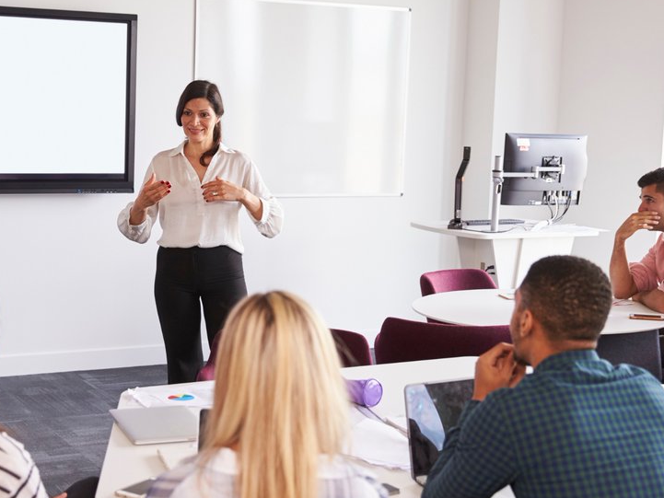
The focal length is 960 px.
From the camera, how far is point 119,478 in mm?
2173

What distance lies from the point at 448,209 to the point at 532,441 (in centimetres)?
517

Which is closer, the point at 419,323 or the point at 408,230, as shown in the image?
the point at 419,323

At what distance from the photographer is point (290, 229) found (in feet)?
21.0

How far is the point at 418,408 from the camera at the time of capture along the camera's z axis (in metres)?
2.28

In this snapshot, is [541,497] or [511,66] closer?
[541,497]

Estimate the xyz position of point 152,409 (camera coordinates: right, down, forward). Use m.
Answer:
(-0.49, 0.44, 2.61)

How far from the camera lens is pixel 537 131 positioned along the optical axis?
7.00 metres

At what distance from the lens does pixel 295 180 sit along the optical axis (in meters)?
6.37

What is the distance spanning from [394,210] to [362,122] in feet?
2.18

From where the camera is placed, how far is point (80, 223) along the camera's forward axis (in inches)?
226

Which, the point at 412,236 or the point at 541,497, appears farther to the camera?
the point at 412,236

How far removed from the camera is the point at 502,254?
5.68 meters

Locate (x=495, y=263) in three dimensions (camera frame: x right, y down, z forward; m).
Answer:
(0.94, 0.09, 5.65)

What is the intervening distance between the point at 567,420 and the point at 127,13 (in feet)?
14.9

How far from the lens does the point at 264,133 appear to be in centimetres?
622

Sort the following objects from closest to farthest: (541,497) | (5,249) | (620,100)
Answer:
1. (541,497)
2. (5,249)
3. (620,100)

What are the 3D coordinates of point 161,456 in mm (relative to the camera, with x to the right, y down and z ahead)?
(-415, 505, 2320)

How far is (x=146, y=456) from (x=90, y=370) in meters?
3.72

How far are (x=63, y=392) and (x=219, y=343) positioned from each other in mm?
4036

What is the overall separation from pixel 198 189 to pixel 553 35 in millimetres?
3594

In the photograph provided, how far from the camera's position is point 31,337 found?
5.72 metres

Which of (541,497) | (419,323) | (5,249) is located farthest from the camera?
(5,249)
